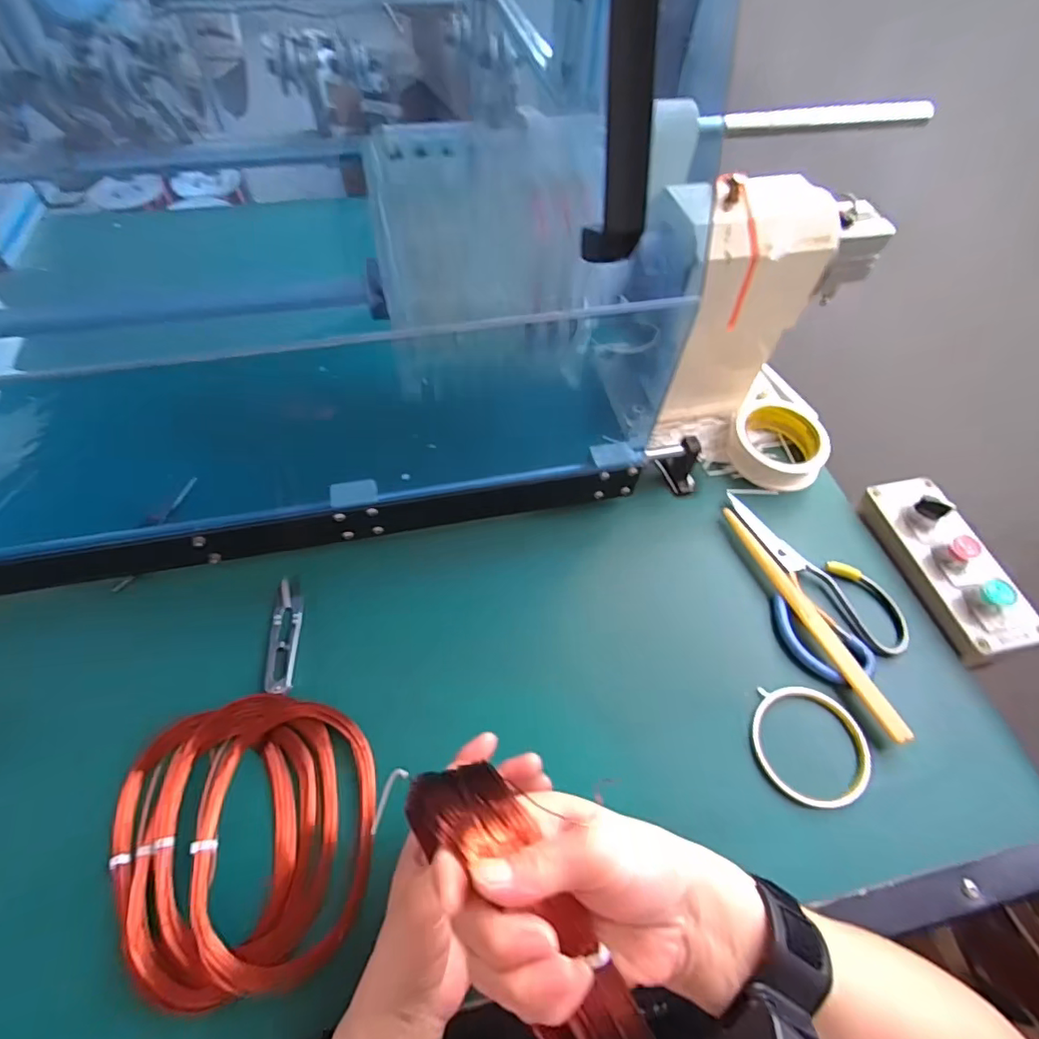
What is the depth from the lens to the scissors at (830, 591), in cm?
50.0
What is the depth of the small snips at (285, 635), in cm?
45.8
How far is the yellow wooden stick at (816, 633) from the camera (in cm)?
47.2
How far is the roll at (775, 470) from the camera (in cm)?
57.0
